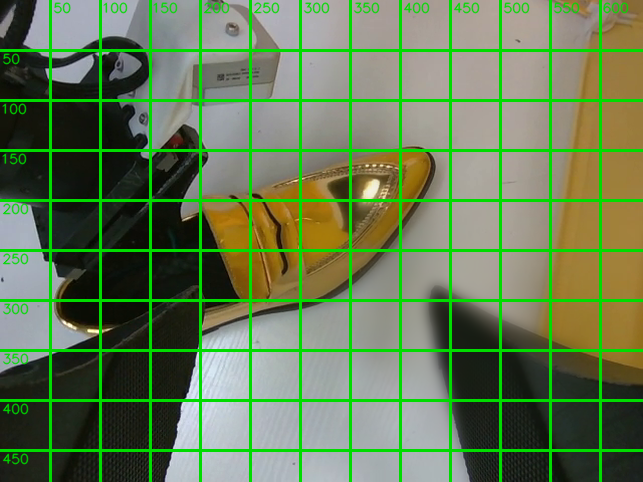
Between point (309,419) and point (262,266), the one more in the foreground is point (262,266).
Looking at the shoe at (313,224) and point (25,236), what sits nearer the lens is the shoe at (313,224).
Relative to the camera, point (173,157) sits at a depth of 185 mm.
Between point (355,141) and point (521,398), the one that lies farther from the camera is point (355,141).
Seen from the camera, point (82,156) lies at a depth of 174 mm.
